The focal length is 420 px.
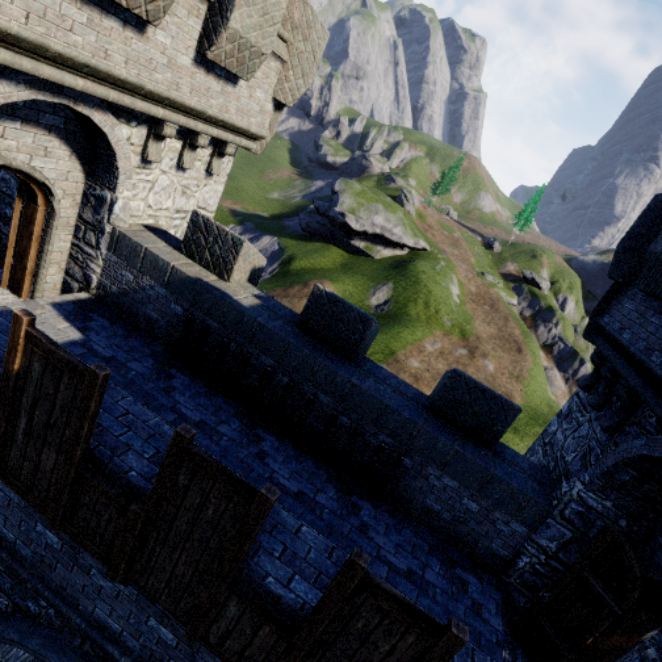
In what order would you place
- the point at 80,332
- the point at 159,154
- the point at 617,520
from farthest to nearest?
the point at 159,154 → the point at 80,332 → the point at 617,520

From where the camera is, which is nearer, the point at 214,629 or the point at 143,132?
the point at 214,629

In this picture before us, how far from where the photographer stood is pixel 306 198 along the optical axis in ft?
227

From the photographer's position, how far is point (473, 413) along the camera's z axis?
24.3 feet

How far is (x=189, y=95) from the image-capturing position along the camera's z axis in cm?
807

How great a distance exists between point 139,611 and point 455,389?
5586 millimetres

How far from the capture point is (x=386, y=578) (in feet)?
20.4

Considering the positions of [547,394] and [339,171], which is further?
[339,171]

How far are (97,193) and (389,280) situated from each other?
37.0 m

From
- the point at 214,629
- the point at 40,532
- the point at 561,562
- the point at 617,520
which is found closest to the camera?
the point at 214,629

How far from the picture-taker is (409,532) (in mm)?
7217

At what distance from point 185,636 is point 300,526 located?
1559 mm

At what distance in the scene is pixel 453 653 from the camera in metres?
3.28

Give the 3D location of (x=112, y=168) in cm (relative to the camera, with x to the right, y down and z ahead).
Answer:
(-413, -308, 823)

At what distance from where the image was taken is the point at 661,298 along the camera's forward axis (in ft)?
19.7

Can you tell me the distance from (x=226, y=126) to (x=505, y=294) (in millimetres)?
50815

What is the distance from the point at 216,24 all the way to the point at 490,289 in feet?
162

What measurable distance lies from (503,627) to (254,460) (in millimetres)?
5080

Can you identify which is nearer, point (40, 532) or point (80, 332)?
point (40, 532)

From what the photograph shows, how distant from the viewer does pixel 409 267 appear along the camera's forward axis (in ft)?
147

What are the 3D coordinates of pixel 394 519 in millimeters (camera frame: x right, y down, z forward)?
(1142, 3344, 7352)

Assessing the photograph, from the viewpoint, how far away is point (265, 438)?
7.77 meters

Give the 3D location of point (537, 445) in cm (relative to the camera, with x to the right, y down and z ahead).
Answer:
(467, 259, 921)
